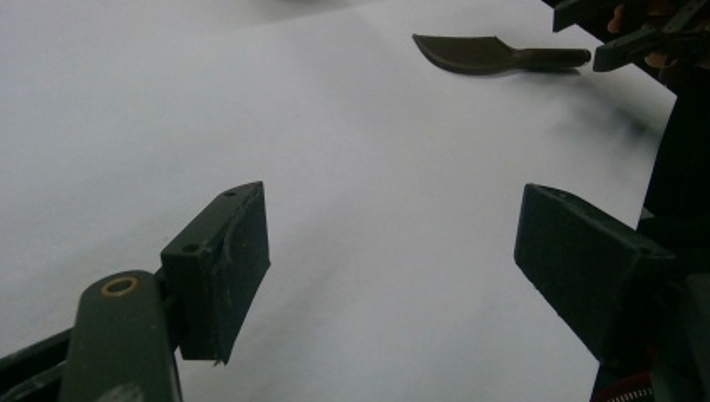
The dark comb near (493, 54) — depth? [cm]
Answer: about 34.0 centimetres
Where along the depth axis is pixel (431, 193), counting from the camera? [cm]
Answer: about 21.6 centimetres
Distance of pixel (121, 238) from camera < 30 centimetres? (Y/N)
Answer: Y
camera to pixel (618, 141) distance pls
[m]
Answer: about 0.334 metres
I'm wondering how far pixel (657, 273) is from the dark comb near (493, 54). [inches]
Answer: about 12.7 inches
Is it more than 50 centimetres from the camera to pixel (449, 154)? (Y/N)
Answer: N
